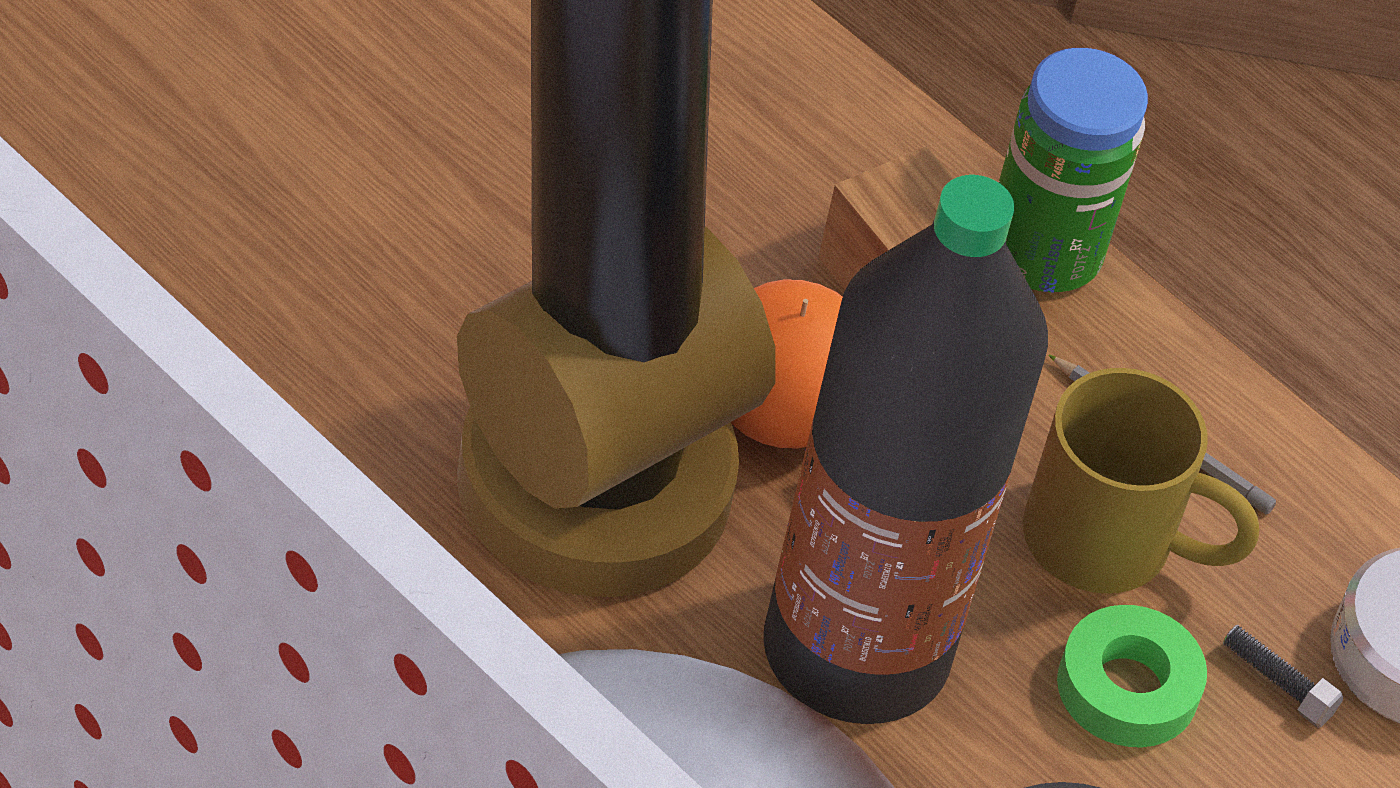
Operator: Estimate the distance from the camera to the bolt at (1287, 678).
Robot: It's roughly 1.89 metres from the lens.
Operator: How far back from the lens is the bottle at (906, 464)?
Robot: Somewhere near 1.72 metres.
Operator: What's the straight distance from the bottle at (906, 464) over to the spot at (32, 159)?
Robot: They're about 0.53 metres apart.
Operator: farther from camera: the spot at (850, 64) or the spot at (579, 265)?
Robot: The spot at (850, 64) is farther.
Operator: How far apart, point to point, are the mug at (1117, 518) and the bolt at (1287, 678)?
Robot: About 0.11 metres, straight-line.
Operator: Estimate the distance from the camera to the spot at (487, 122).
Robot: Maybe 2.06 metres.
